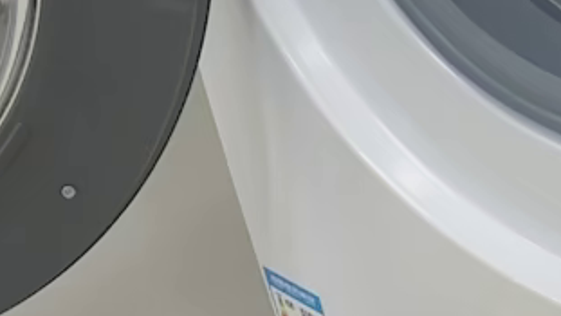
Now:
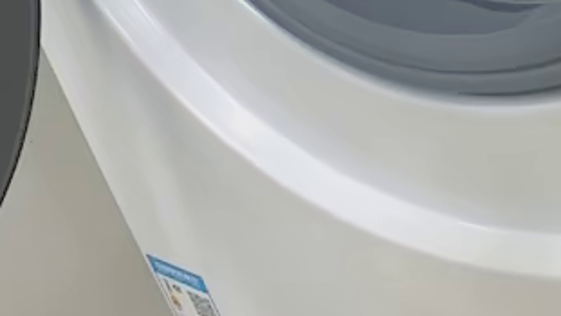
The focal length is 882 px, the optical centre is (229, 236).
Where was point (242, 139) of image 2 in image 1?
[391, 172]
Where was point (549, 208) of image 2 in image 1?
out of view
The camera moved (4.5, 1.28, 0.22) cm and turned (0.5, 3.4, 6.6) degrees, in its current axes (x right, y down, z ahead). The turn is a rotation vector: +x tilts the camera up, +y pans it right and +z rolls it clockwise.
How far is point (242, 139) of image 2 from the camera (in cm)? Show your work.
Same point in image 1: (391, 172)
Lens distortion: small
Without the rotation = (391, 172) rotated by (-0.5, -3.4, -6.6) degrees = (330, 165)
Shift in x = 330 - 242 = 88 px
Pixels from centre = 330 - 229 = 101 px
Depth = (focal length × move right - pixels from centre × move ahead) / shift = (882 × 4.5 - 101 × 0.22) / 88 = (3969 - 22.22) / 88 = 3946.78 / 88 = 44.8 cm
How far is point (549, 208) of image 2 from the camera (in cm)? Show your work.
Same point in image 1: out of view, so can't triangulate
Estimated depth ≈ 35.4 cm
